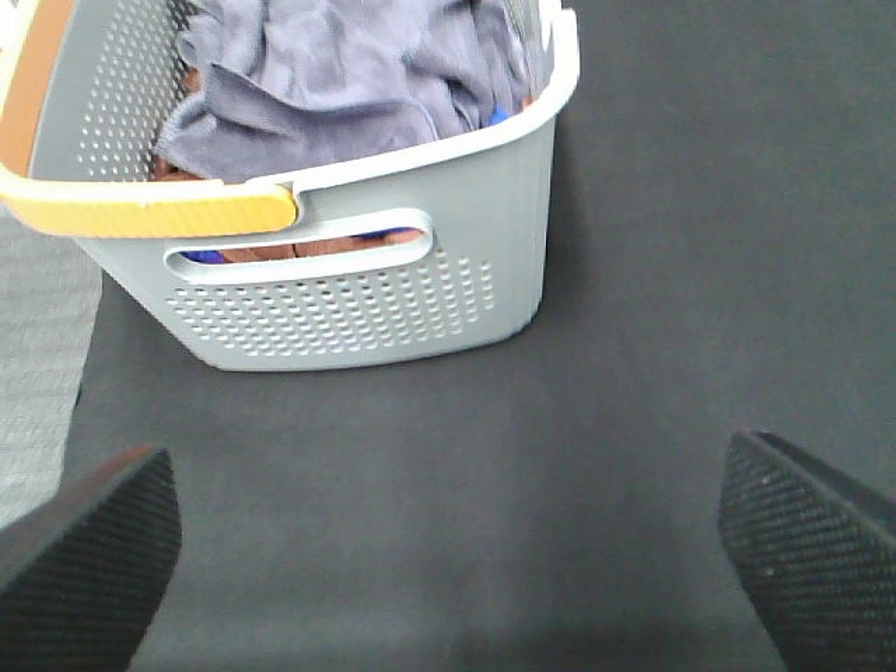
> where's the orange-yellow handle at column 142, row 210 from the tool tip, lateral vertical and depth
4.6 inches left, then 0.4 inches up, then 6.7 inches forward.
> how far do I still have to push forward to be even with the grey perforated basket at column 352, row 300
9.2 inches.
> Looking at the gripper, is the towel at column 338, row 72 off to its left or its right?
Left.
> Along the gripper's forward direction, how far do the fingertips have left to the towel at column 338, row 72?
16.1 inches.
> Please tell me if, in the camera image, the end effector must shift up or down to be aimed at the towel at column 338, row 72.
Up.
